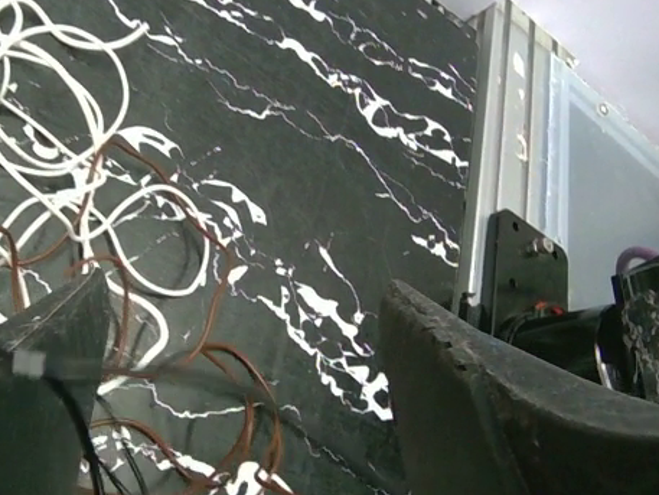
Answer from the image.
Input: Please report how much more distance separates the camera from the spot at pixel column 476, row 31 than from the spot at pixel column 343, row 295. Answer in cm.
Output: 17.3cm.
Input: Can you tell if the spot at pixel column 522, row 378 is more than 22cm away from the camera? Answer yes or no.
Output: No.
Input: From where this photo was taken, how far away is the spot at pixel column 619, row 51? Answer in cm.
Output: 51.9cm.
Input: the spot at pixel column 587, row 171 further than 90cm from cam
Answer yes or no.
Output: No.
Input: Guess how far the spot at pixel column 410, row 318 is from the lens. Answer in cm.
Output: 12.1cm.
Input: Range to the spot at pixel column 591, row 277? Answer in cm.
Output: 46.5cm.
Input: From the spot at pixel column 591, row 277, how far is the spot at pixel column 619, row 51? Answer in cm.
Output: 19.1cm.
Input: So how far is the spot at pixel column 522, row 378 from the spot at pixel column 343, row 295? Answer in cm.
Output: 21.8cm.
